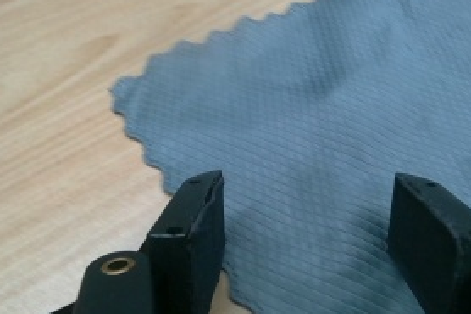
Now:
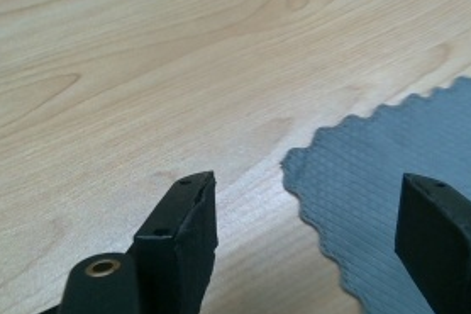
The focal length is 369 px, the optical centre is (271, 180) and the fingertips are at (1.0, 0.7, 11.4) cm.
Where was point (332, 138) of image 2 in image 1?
[164, 66]
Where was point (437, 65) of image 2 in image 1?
out of view
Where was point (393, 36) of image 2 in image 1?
out of view
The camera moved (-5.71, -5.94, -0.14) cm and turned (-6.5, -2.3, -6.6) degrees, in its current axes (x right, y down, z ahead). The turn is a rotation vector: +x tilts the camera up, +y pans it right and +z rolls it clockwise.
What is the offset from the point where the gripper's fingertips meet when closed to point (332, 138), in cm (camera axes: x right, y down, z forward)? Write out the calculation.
Match in image 1: (164, 66)
Lens distortion: small
Without the rotation = (164, 66) rotated by (6.5, 2.3, 6.6) degrees = (192, 8)
Disparity in x = 192 - 332 = -140 px
Pixels from centre = 192 - 271 = -79 px
Depth = (focal length * move right - pixels from centre * move ahead) / disparity = (369 * (-5.71) - (-79) * (-0.14)) / (-140) = (-2106.99 - 11.06) / (-140) = -2118.05 / (-140) = 15.1 cm
Right of the camera = (x - centre x) * depth / focal length = (332 - 271) * 15.1 / 369 = 2.5 cm
Down from the camera = (y - centre y) * depth / focal length = (138 - 180) * 15.1 / 369 = -1.7 cm
From the fingertips = (right, down, depth) - fingertips = (2.5, -1.7, 15.1) - (1.0, 0.7, 11.4) = (1.5, -2.4, 3.7) cm
If I closed now, would that point be between the fingertips? no
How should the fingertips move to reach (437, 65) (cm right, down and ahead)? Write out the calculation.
Match in image 1: out of view, so can't triangulate
Depth ≈ 16.3 cm
Right of the camera = (x - centre x) * depth / focal length = (437 - 271) * 16.3 / 369 = 7.3 cm
Down from the camera = (y - centre y) * depth / focal length = (65 - 180) * 16.3 / 369 = -5.1 cm
From the fingertips = (right, down, depth) - fingertips = (7.3, -5.1, 16.3) - (1.0, 0.7, 11.4) = (6.3, -5.8, 4.9) cm
If I closed now, would that point be between the fingertips? no
